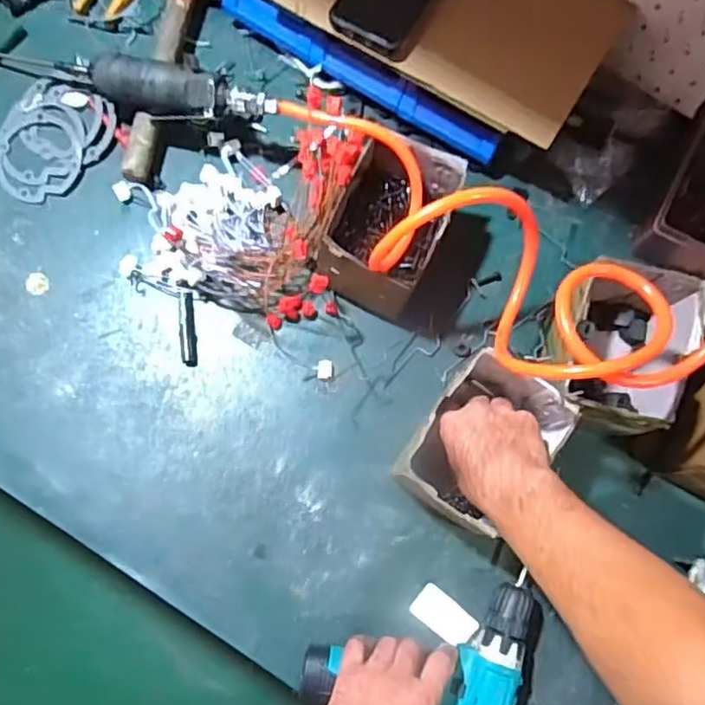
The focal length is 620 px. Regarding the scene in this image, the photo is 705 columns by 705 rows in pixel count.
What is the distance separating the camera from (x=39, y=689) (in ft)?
3.960

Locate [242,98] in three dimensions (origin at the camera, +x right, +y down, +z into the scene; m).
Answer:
(-0.110, -0.241, 0.635)

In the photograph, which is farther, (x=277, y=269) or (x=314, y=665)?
(x=277, y=269)

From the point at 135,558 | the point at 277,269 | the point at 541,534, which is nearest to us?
the point at 541,534

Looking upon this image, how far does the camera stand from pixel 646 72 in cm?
71.9

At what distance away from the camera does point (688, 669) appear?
296 millimetres

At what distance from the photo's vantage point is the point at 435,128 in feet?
2.293

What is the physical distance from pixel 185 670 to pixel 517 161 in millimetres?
1126

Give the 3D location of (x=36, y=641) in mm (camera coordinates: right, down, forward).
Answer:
(-686, 629, 1235)

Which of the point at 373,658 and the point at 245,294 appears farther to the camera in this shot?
the point at 245,294

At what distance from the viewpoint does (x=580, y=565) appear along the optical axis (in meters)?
0.385

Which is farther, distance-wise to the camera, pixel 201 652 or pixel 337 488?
pixel 201 652

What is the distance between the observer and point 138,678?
1.217 metres

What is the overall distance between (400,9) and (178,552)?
23.47 inches

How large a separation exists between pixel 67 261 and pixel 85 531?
29.4cm

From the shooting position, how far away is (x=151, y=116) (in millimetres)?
696

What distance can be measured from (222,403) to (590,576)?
405 millimetres

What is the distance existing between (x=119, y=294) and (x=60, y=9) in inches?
13.82

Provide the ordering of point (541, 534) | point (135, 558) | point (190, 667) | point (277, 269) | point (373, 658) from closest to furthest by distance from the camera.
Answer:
1. point (541, 534)
2. point (373, 658)
3. point (135, 558)
4. point (277, 269)
5. point (190, 667)

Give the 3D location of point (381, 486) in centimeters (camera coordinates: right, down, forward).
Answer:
(2.9, 14.2, 62.9)

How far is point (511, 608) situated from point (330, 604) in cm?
17.7

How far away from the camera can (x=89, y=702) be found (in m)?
1.215

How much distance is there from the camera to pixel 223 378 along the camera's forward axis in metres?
0.656
